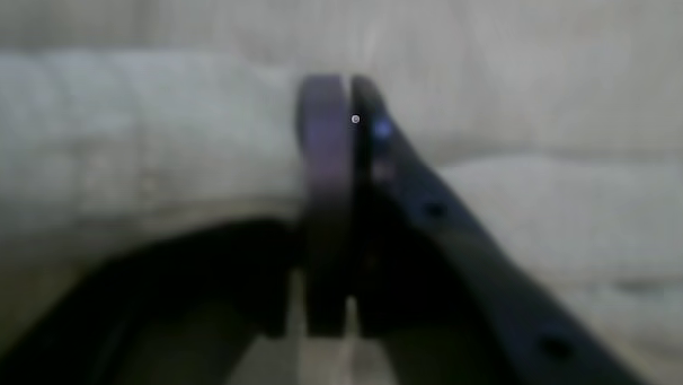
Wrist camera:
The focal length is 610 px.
point (619, 204) behind point (459, 383) (depth) - 0.077 metres
point (427, 364) z-depth - 0.086 metres
camera-to-point (491, 94) distance - 0.156 metres
